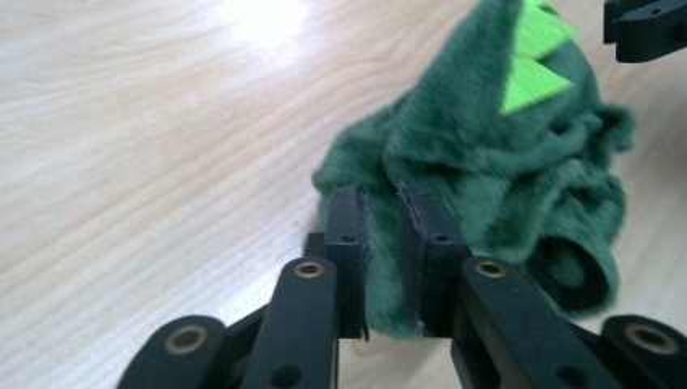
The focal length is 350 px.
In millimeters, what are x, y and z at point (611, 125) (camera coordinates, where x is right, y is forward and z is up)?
(124, 161, 32)

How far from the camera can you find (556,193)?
145mm

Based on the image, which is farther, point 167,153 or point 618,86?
point 618,86

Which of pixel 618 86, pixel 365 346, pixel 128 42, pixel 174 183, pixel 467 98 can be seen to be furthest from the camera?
pixel 618 86

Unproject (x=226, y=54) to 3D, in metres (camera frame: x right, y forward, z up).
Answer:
(-0.078, 0.232, 0.093)

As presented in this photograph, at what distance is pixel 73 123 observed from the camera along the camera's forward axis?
19.5cm

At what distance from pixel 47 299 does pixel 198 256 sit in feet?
0.214

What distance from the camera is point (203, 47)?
0.761ft

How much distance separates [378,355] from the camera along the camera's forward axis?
16.2cm

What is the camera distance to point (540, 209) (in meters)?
0.142

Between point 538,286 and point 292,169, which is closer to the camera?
point 538,286

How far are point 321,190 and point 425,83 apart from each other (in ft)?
0.199

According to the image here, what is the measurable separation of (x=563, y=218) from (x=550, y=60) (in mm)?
70

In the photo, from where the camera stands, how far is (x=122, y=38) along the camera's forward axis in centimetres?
22.8

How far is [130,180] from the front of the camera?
185 mm

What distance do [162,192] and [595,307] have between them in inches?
8.62

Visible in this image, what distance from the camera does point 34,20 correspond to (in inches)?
8.86

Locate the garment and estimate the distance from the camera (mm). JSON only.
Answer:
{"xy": [488, 162], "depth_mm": 138}
